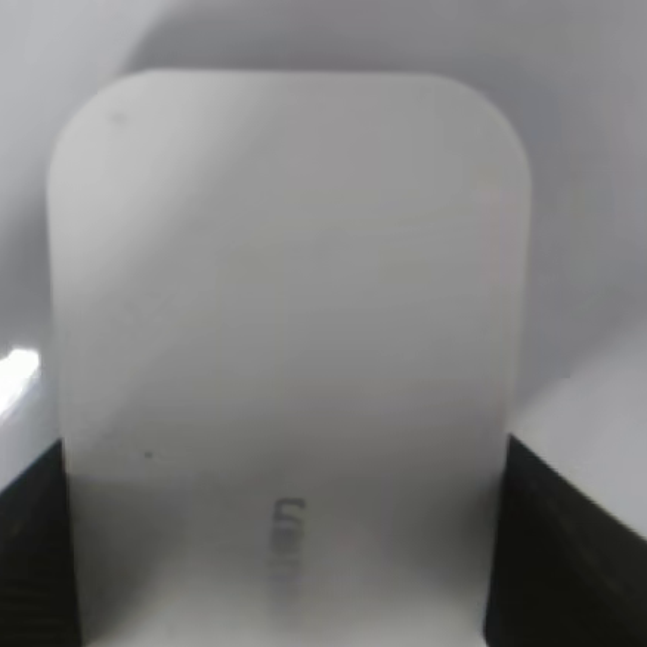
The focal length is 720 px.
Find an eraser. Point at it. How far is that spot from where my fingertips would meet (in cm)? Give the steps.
Where the fingertips would meet: at (283, 479), depth ≈ 12.1 cm
Eraser: at (287, 266), depth ≈ 9.5 cm
Ahead = object depth - fingertip depth = 9.5 - 12.1 = -2.6 cm
Right of the fingertips ≈ 0.1 cm
Down from the fingertips ≈ -3.3 cm
Total distance = √(ahead² + right² + down²) = √((-2.6)² + 0.1² + (-3.3)²) = 4.2 cm
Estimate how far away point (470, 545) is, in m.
0.106
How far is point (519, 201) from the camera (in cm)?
9.5
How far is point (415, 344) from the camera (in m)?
0.098
